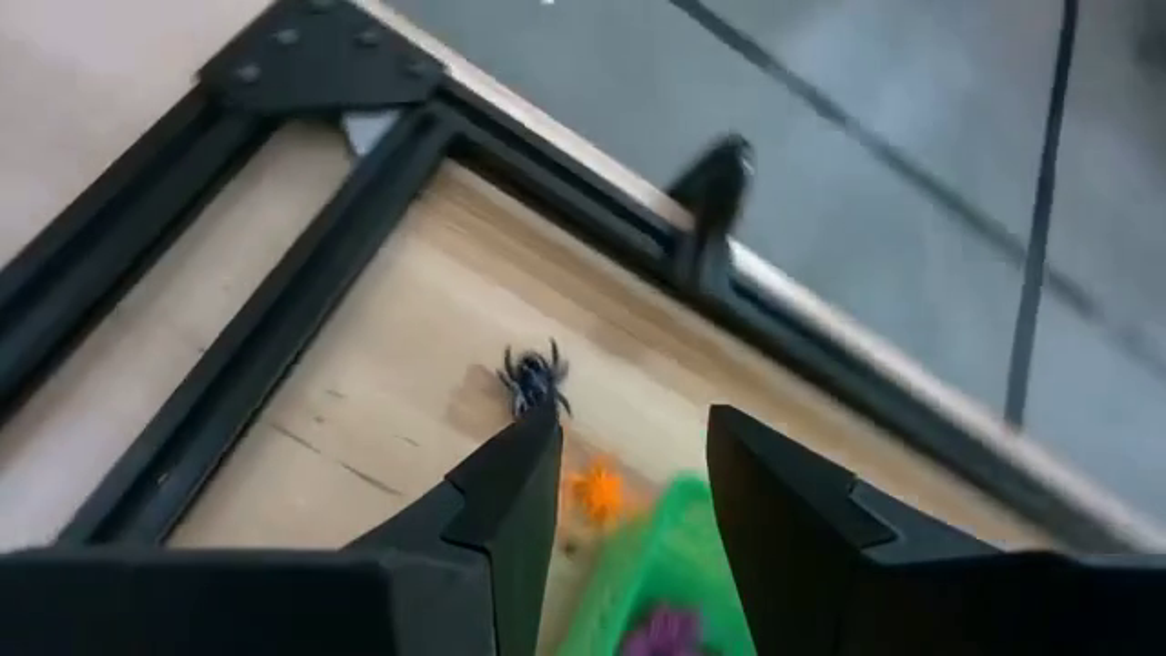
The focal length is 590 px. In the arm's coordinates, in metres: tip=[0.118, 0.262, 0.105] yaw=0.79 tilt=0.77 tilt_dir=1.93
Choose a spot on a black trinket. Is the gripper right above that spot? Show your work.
Black trinket: pixel (534, 379)
Going straight down, the gripper lands at: (501, 484)
Gap right in the picture ≈ 0.010 m
Gap up in the picture ≈ 0.038 m
Picture right, in the arm's axes = (cos(yaw), sin(yaw)) = (cos(0.79), sin(0.79)) = (0.704, 0.710)
Picture up, in the arm's axes = (-sin(yaw), cos(yaw)) = (-0.710, 0.704)
Move = gap right × picture right + gap up × picture up = 0.010 × (0.704, 0.710) + 0.038 × (-0.710, 0.704) = (-0.020, 0.034) m
New position = tip + move = (0.118, 0.262) + (-0.020, 0.034) = (0.098, 0.296) m
Distance to move = √((-0.020)² + 0.034²) = 0.039 m
Lined up (within 0.02 m)? 0.039 ≥ 0.02, so no
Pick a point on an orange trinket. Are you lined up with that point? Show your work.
Orange trinket: pixel (593, 485)
Going straight down, the gripper lands at: (501, 484)
Gap right in the picture ≈ 0.033 m
Gap up in the picture ≈ 0.001 m
Picture right, in the arm's axes = (cos(yaw), sin(yaw)) = (cos(0.79), sin(0.79)) = (0.704, 0.710)
Picture up, in the arm's axes = (-sin(yaw), cos(yaw)) = (-0.710, 0.704)
Move = gap right × picture right + gap up × picture up = 0.033 × (0.704, 0.710) + 0.001 × (-0.710, 0.704) = (0.023, 0.024) m
New position = tip + move = (0.118, 0.262) + (0.023, 0.024) = (0.141, 0.286) m
Distance to move = √(0.023² + 0.024²) = 0.033 m
Lined up (within 0.02 m)? 0.033 ≥ 0.02, so no
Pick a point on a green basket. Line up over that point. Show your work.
Green basket: pixel (678, 565)
Going straight down, the gripper lands at: (501, 484)
Gap right in the picture ≈ 0.064 m
Gap up in the picture ≈ -0.027 m
Picture right, in the arm's axes = (cos(yaw), sin(yaw)) = (cos(0.79), sin(0.79)) = (0.704, 0.710)
Picture up, in the arm's axes = (-sin(yaw), cos(yaw)) = (-0.710, 0.704)
Move = gap right × picture right + gap up × picture up = 0.064 × (0.704, 0.710) + (-0.027) × (-0.710, 0.704) = (0.064, 0.026) m
New position = tip + move = (0.118, 0.262) + (0.064, 0.026) = (0.182, 0.288) m
Distance to move = √(0.064² + 0.026²) = 0.069 m
Lined up already (within 0.02 m)? 0.069 ≥ 0.02, so no
